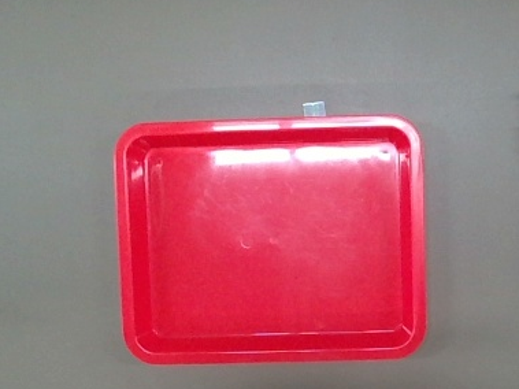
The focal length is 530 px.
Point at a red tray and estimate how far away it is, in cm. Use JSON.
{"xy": [273, 244], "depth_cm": 59.9}
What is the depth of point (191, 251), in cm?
60.1
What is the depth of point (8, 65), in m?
0.594
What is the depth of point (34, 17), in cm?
59.0
